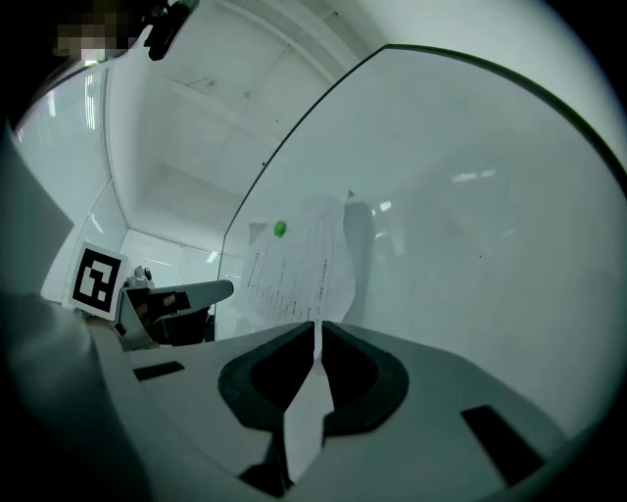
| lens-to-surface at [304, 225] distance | 214 mm |
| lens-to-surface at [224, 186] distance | 2812 mm |
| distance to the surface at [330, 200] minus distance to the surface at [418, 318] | 100 mm |
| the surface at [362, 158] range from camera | 157 mm |
